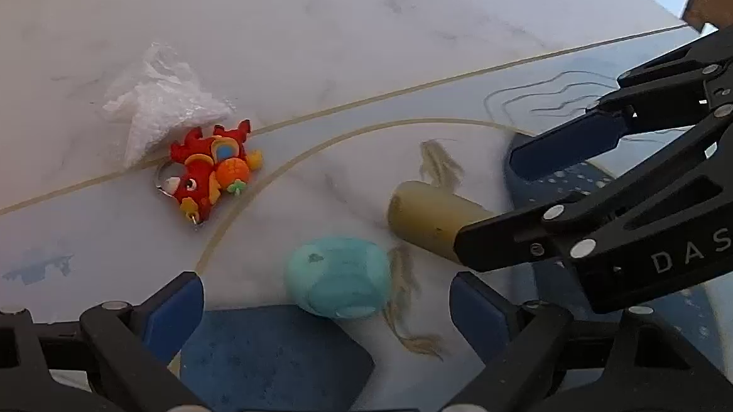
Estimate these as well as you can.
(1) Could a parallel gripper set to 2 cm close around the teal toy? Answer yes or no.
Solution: no
